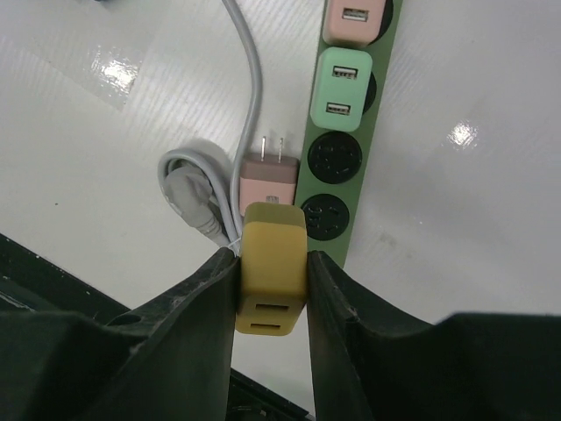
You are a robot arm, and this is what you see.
quick one: in the image, would the teal adapter go down or up to get to the yellow plug?
Answer: down
With respect to the camera, is the green power strip moved farther or closer when it's brought to the yellow plug?
Answer: closer
Toward the teal adapter in the image: is the green power strip moved up or down?
Answer: up
Is the teal adapter too wide to be grasped by fingers that can open only to 40 millimeters?
Answer: no
